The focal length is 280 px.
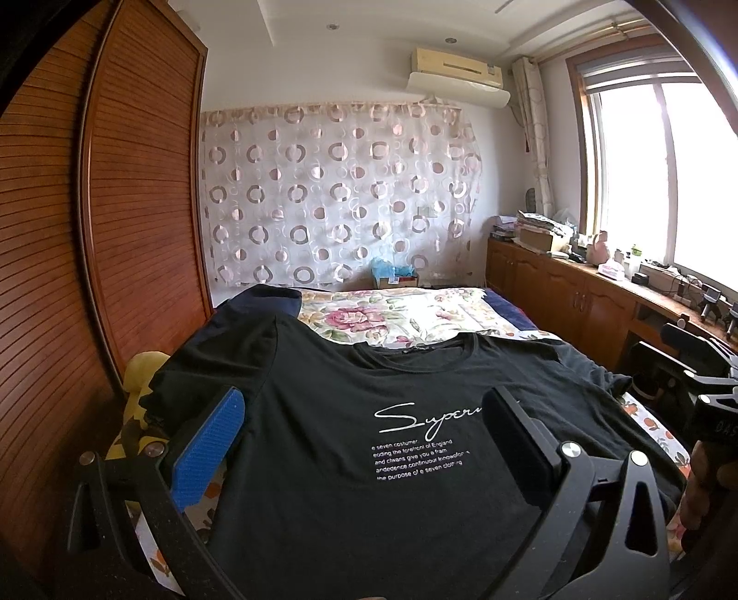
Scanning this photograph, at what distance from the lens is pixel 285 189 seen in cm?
197.5

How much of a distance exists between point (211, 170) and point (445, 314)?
1.99 metres

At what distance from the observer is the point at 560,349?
437mm

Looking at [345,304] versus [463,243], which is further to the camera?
[463,243]

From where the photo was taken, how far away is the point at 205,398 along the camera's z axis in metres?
0.26

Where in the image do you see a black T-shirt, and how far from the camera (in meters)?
[369,461], 0.269 meters

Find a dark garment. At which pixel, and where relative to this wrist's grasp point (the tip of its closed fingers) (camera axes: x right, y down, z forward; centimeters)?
(263, 300), offset (-16.8, -5.1, 33.5)

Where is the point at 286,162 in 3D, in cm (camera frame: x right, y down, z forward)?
(-57.2, -111.6, 189.4)

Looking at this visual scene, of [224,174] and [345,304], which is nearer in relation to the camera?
[345,304]

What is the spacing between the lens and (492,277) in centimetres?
226.8

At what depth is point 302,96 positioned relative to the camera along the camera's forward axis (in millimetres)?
1719

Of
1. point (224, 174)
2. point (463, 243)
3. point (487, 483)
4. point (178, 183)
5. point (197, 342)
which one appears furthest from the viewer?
point (463, 243)

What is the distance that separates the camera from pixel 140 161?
0.62m

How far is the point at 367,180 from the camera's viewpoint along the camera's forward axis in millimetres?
2031

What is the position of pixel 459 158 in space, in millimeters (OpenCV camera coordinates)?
(803, -1257, 2012)

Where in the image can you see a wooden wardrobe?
(115, 207)

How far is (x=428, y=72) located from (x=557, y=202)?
4.789ft

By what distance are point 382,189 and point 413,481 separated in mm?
2142

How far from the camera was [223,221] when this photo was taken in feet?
6.52

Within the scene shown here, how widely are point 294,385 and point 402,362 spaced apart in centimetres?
18.3
